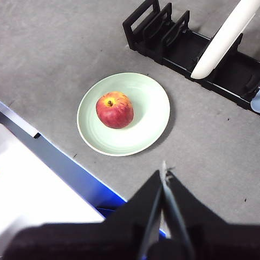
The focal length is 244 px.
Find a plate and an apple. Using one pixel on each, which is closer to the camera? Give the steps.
Plate: at (143, 117), depth ≈ 53.0 cm
Apple: at (114, 109), depth ≈ 47.0 cm
Depths: 47.0 < 53.0
Closer to the camera: apple
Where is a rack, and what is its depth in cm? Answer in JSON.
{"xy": [164, 38], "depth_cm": 52.5}
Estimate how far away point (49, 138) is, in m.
0.531
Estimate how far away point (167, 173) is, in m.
0.124
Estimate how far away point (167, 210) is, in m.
0.108
